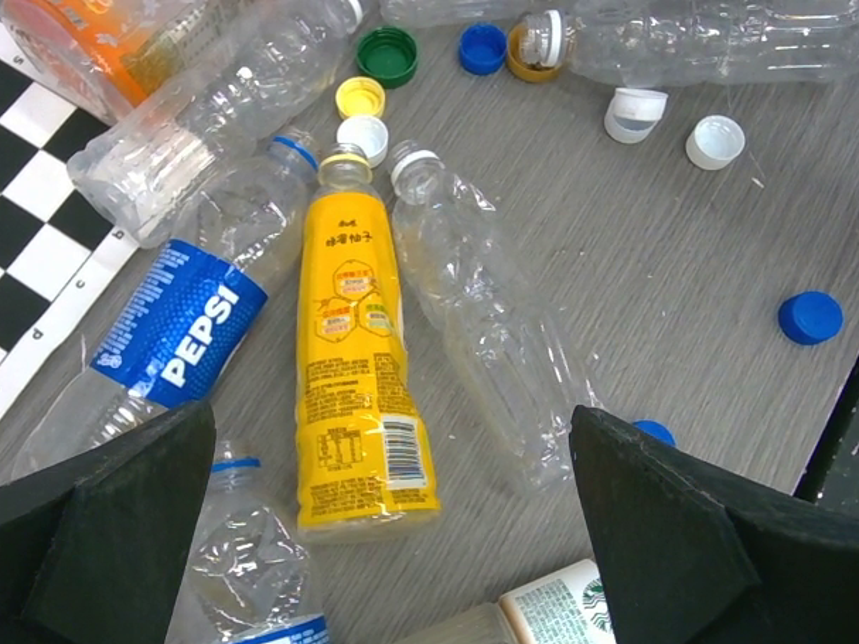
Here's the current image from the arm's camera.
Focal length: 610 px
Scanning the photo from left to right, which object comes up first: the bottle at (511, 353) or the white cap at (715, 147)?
The bottle
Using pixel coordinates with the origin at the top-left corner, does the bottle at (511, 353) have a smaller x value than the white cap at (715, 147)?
Yes
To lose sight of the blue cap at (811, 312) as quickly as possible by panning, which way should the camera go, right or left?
Left
